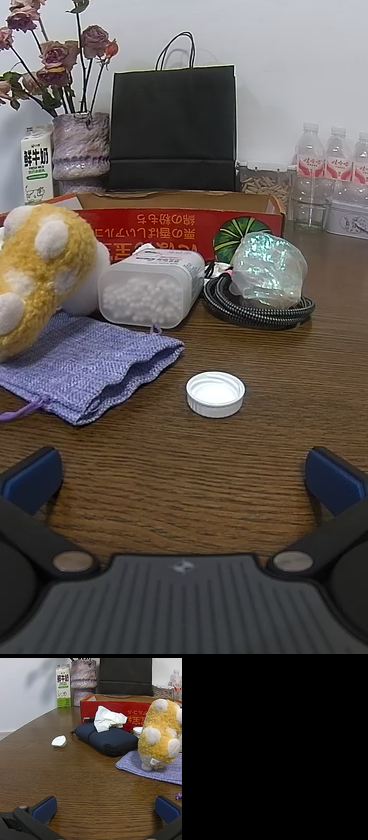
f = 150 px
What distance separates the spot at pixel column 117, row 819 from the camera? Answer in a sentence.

The depth is 13.5 centimeters.

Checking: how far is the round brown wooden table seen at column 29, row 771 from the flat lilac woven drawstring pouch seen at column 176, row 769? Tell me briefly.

Estimated: 21.8 centimeters.

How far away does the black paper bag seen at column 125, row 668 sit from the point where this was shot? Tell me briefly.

Roughly 65.6 centimeters.

